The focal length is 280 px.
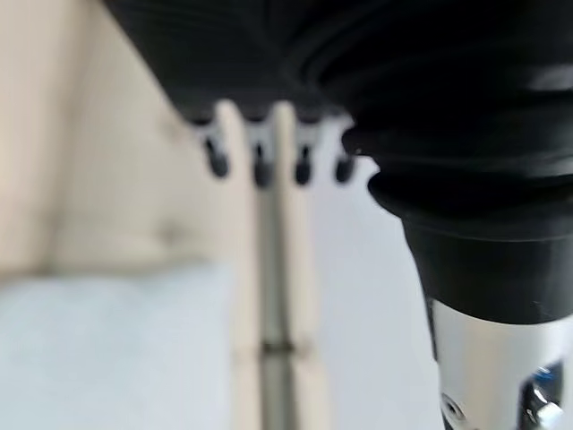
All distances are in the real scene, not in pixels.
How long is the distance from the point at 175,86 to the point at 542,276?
0.120 m

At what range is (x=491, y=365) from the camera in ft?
0.318

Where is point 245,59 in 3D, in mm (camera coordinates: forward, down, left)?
(74, -45, 12)

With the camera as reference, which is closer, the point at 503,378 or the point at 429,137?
the point at 429,137

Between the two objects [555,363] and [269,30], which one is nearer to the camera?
[269,30]

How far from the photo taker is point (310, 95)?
80 millimetres

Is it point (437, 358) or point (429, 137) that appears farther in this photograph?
point (437, 358)

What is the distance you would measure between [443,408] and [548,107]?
0.128m

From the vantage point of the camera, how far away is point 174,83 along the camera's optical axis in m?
0.086

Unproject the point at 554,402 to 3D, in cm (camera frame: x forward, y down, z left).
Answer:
(10.5, 6.5, -10.0)

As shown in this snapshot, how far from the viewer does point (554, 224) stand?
64 mm

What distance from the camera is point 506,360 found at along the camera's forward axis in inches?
3.69

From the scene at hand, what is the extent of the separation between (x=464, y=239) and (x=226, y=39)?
0.272 feet

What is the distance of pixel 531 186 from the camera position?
65 mm

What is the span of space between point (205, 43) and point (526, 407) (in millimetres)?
161

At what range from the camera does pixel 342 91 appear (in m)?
0.072

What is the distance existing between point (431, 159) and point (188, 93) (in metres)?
0.074

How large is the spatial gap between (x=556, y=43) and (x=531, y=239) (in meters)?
0.042

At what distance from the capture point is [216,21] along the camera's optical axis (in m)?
0.065

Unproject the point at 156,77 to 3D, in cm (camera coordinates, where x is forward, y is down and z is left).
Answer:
(8.6, -4.7, 4.2)

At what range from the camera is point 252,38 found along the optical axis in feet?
0.221
